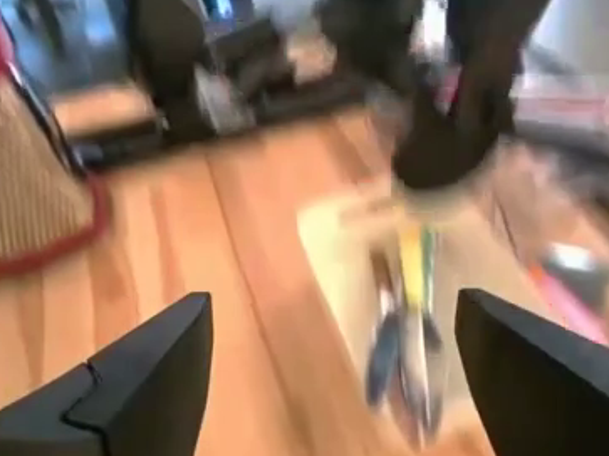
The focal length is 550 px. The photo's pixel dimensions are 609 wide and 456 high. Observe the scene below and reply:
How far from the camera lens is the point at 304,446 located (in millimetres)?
398

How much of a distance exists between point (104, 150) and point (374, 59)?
46.0 centimetres

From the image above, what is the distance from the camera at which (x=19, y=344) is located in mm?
476

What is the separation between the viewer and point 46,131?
491 mm

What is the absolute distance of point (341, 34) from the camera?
0.240 meters

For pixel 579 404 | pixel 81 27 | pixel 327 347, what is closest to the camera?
pixel 579 404

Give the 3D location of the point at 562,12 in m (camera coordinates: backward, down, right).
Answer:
(-2.473, -0.976, 1.170)

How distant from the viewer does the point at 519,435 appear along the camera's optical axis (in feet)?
0.283

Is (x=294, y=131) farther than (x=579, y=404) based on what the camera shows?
Yes

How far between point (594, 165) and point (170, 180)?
1.390ft

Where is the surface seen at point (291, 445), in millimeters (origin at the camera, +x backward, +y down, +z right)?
(-399, 158, -10)

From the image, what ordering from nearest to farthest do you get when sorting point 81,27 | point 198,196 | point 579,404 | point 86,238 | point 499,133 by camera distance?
point 579,404 < point 499,133 < point 86,238 < point 198,196 < point 81,27

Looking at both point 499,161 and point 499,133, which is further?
point 499,161

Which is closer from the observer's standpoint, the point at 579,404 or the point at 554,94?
the point at 579,404

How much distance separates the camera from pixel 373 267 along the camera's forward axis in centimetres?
49.8

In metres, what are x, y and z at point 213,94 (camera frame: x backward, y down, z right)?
(-0.657, -0.161, -0.109)

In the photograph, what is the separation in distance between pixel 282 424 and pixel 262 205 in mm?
241

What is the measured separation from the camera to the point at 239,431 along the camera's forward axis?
0.408 m

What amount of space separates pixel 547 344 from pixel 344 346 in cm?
37.9

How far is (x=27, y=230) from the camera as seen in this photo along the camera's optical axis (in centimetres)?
51.3

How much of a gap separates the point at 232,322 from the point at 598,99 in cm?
36.3

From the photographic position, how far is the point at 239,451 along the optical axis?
398mm
